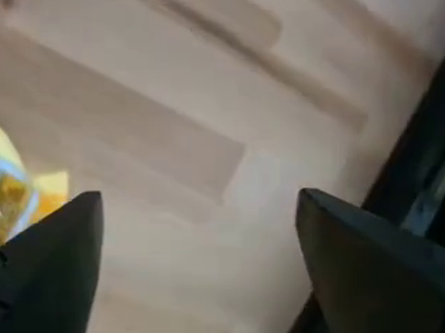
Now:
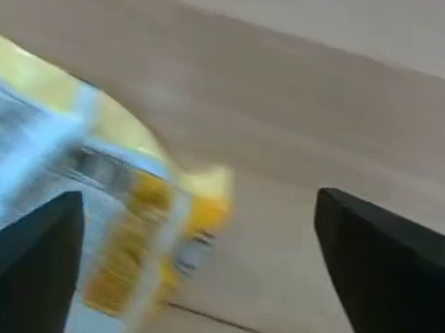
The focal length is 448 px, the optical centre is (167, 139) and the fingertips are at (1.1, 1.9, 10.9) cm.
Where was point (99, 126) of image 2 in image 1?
out of view
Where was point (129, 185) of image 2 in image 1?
out of view
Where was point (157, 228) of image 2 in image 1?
[14, 216]
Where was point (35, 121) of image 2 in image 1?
out of view
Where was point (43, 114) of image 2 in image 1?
out of view
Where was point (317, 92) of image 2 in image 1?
[133, 126]
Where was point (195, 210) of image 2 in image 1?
[40, 203]
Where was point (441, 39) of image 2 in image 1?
[212, 103]
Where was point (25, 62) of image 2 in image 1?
out of view
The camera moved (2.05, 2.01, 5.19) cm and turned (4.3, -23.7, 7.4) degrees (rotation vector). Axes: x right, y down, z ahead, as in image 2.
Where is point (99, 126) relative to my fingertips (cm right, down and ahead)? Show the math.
Match in image 1: out of view, so can't triangulate
Estimated depth ≈ 12.2 cm
Right of the camera = (x - centre x) * depth / focal length = (99 - 167) * 12.2 / 448 = -1.9 cm
Down from the camera = (y - centre y) * depth / focal length = (126 - 139) * 12.2 / 448 = -0.4 cm
Offset = (right, down, depth) - fingertips = (-1.9, -0.4, 12.2) - (1.1, 1.9, 10.9) = (-3.0, -2.3, 1.3) cm
Between the fingers? no
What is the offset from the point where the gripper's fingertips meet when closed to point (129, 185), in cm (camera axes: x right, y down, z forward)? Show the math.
Match in image 1: out of view, so can't triangulate
Estimated depth ≈ 11.9 cm
Right of the camera = (x - centre x) * depth / focal length = (129 - 167) * 11.9 / 448 = -1.0 cm
Down from the camera = (y - centre y) * depth / focal length = (185 - 139) * 11.9 / 448 = 1.2 cm
Offset = (right, down, depth) - fingertips = (-1.0, 1.2, 11.9) - (1.1, 1.9, 10.9) = (-2.1, -0.7, 1.0) cm
Between the fingers? maybe
